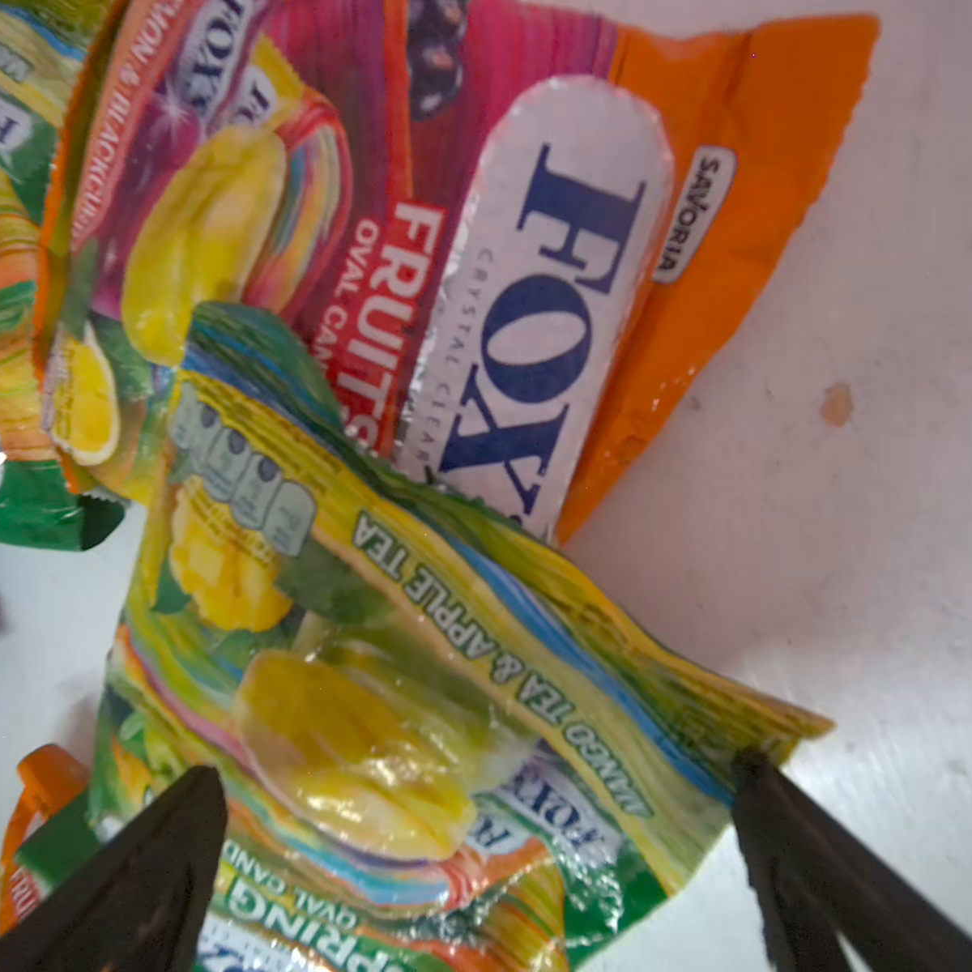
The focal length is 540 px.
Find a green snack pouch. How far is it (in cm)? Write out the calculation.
Location: (471, 754)
Opposite edges: (136, 567), (629, 926)
Size in the image = √((629 − 136)² + (926 − 567)²) = 610 px
Real size ≈ 11.4 cm
Distance = focal length × real size ÷ size in the image = 540 × 11.4 ÷ 610 = 10.1 cm
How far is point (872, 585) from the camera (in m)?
0.11
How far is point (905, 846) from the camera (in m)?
0.12
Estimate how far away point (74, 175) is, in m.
0.12
